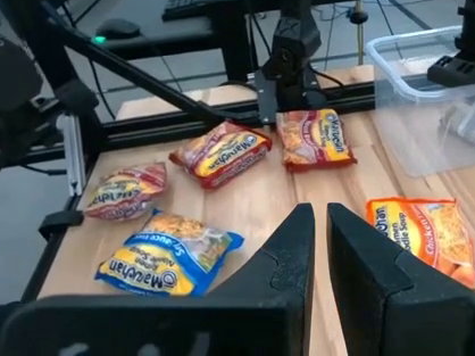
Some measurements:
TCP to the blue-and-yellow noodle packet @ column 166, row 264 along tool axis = 25 cm
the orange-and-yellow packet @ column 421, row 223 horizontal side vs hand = Right
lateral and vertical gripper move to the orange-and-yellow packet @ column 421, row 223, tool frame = Right by 14 cm, then down by 17 cm
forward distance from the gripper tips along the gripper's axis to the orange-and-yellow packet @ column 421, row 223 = 28 cm
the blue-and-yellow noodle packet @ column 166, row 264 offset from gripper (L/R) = Left by 15 cm
